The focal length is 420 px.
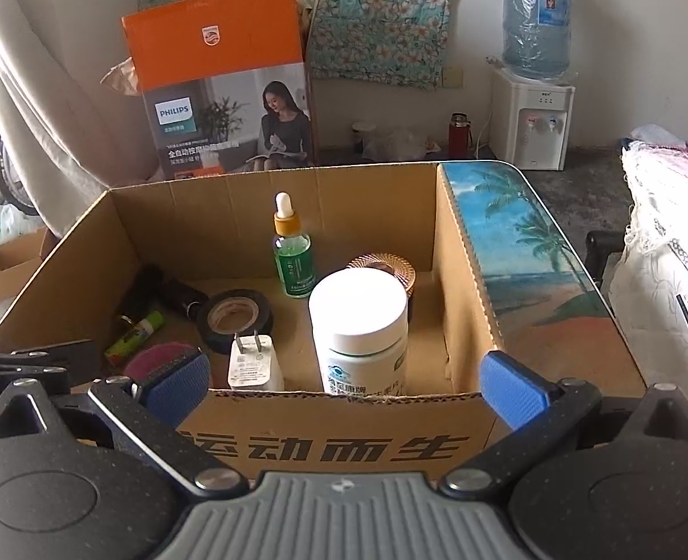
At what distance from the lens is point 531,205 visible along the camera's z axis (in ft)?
1.639

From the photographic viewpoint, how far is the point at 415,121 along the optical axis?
5.627 feet

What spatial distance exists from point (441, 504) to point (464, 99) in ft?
6.021

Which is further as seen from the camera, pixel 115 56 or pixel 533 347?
pixel 115 56

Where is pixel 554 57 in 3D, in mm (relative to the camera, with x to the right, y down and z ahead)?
(781, -806, 1280)

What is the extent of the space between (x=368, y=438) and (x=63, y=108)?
1.410 meters

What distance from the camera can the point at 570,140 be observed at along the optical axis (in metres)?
1.672

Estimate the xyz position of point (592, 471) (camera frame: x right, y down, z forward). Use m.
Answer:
(0.039, 0.030, 0.054)

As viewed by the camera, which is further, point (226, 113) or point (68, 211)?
point (68, 211)

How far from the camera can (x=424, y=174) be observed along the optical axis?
0.348 metres

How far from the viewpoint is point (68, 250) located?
307mm

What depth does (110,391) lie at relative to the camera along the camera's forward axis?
0.263 feet

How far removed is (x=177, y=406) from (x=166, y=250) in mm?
346

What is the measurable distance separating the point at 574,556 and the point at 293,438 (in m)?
0.188

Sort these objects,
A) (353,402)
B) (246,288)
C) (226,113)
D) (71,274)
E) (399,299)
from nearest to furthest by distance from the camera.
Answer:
(353,402)
(399,299)
(71,274)
(246,288)
(226,113)

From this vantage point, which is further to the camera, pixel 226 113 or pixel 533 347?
pixel 226 113

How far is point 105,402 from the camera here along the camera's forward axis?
0.075 meters

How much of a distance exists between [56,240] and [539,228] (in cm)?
158.4

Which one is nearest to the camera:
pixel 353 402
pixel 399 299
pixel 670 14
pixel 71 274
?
pixel 353 402

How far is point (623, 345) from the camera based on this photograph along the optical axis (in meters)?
0.319

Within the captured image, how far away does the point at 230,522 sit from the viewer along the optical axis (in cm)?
4.8

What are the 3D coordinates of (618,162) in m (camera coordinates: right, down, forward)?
(1.251, -0.515, 1.598)

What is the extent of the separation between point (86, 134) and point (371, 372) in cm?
140.5
